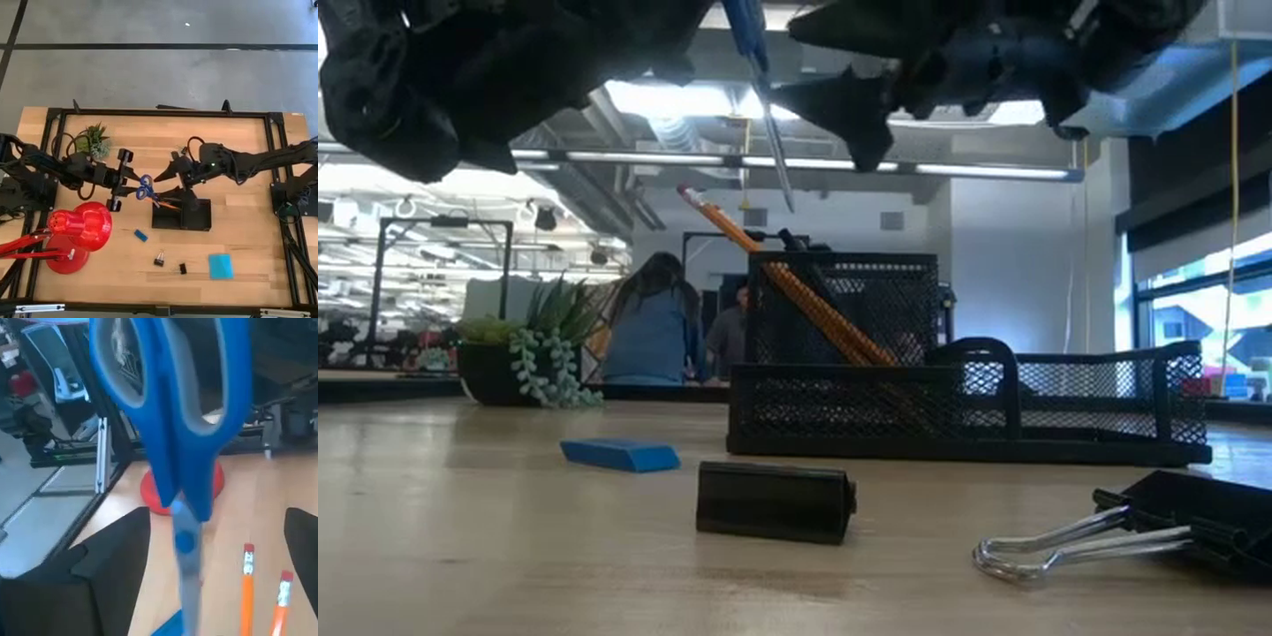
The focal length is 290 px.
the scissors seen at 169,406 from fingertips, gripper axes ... left: 1.9 cm, then up: 4.3 cm, then forward: 0.5 cm
